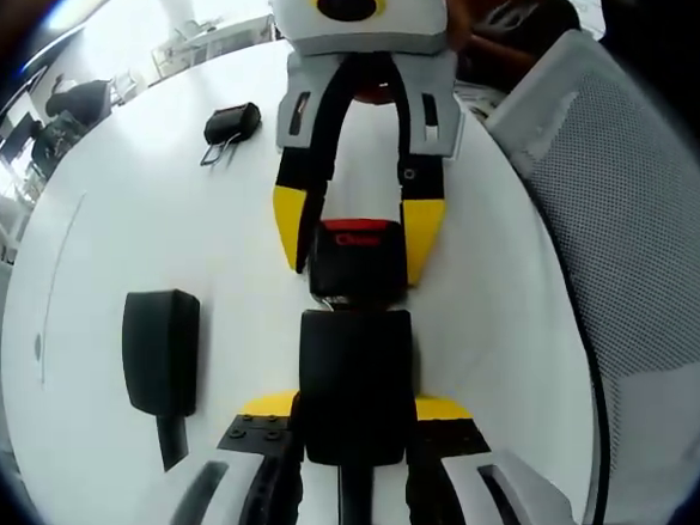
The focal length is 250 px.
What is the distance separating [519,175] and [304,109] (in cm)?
20.0

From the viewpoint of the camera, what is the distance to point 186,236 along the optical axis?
0.167 metres

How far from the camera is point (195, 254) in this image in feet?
0.526

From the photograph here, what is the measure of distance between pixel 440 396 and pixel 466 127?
250mm

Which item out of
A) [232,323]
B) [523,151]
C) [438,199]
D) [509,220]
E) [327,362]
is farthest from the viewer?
[523,151]

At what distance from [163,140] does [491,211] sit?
0.380 meters

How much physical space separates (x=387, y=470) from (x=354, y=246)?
0.403ft

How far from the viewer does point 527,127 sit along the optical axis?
0.181m

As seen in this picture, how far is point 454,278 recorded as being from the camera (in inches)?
5.85

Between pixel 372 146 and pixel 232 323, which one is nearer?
pixel 232 323

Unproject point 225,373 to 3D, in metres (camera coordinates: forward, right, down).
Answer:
(0.125, -0.073, 0.064)

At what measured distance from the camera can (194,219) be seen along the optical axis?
17.4cm

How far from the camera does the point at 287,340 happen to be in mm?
135

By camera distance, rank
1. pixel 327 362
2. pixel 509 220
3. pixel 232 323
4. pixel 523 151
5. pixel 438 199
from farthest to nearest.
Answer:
pixel 523 151 → pixel 509 220 → pixel 232 323 → pixel 438 199 → pixel 327 362

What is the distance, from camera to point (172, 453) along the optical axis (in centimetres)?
9.4

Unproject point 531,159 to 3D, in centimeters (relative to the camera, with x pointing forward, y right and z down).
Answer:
(18.0, 17.1, -10.0)

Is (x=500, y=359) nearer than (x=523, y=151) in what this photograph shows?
Yes

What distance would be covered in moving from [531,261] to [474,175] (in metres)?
0.086

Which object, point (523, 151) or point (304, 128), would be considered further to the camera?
point (523, 151)

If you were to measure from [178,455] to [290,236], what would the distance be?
0.517 ft

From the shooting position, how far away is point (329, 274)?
12.6cm

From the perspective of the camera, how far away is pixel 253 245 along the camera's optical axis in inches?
6.36

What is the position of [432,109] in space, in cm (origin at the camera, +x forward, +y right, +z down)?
(10.8, 4.2, -7.9)
